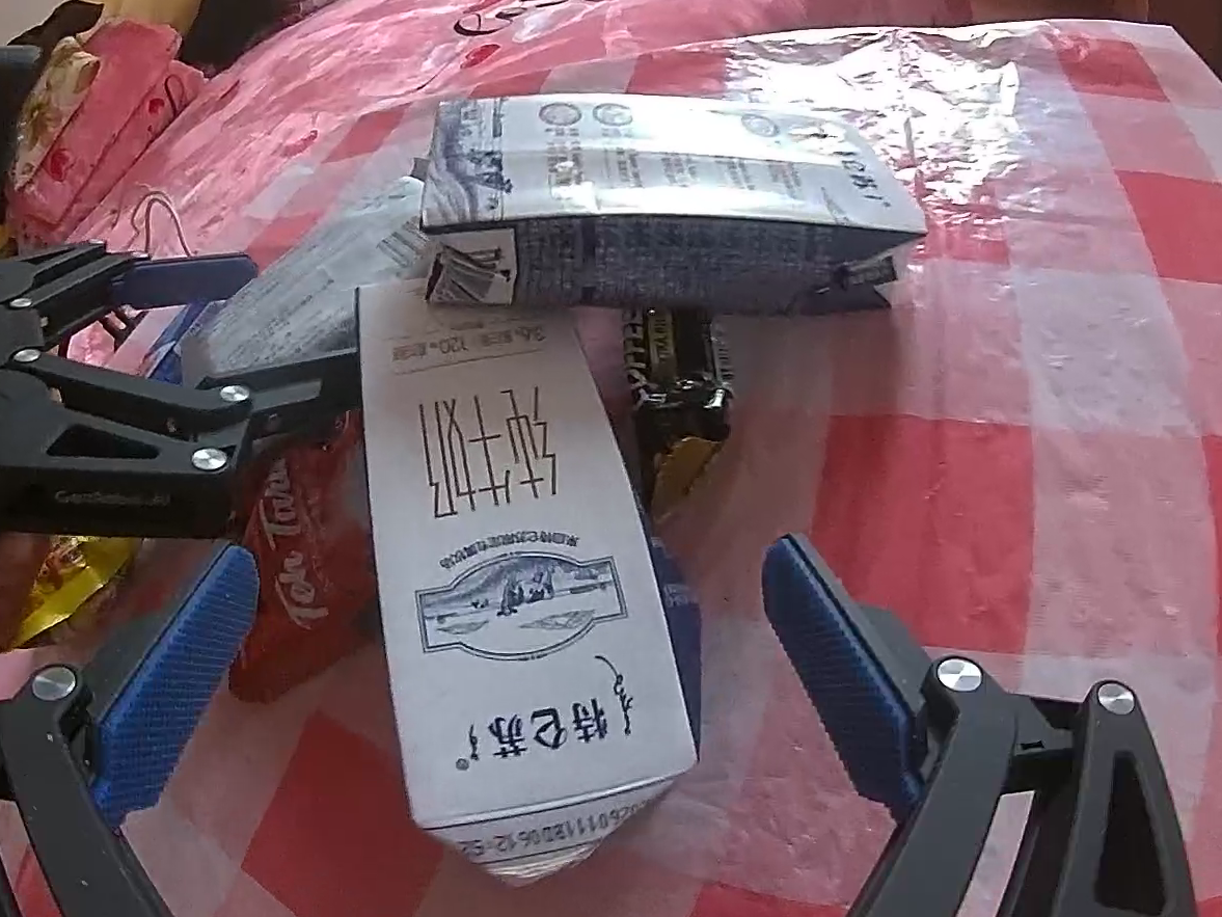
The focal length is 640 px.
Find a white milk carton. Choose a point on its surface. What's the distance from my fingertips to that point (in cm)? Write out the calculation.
Where the fingertips would meet: at (522, 545), depth: about 12.9 cm
White milk carton: at (541, 718), depth: about 9.8 cm
Forward = object depth - fingertip depth = 9.8 - 12.9 = -3.1 cm
Right of the fingertips: about 0.3 cm
Down from the fingertips: about 2.3 cm
Total distance = sqrt(forward^2 + right^2 + down^2) = sqrt((-3.1)^2 + 0.3^2 + 2.3^2) = 3.9 cm
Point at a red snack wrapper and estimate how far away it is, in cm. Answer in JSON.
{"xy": [310, 512], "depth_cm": 16.6}
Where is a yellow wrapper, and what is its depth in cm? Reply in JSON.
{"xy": [80, 568], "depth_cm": 19.9}
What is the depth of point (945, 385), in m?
0.139
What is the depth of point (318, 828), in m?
0.130
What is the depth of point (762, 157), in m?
0.155
